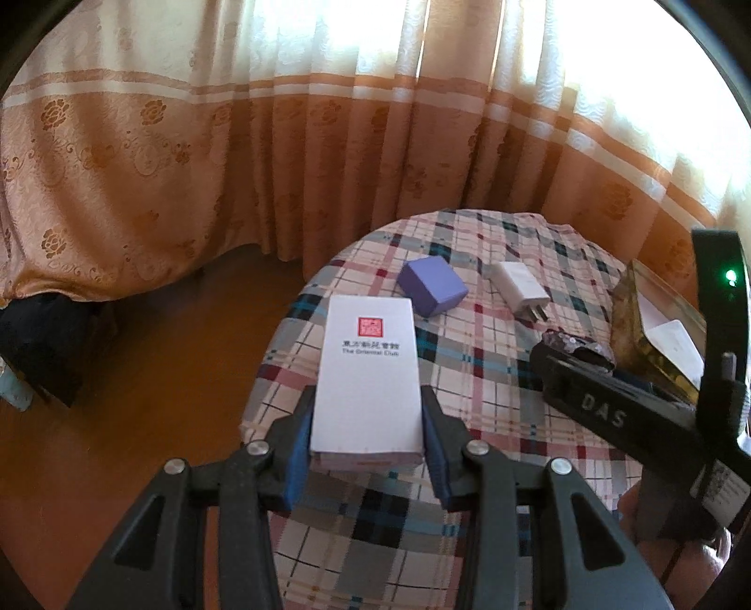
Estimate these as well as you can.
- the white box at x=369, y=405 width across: 4 cm
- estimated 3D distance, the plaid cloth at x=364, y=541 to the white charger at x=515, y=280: 21 cm
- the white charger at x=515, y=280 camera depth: 21 cm
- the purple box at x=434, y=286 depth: 19 cm
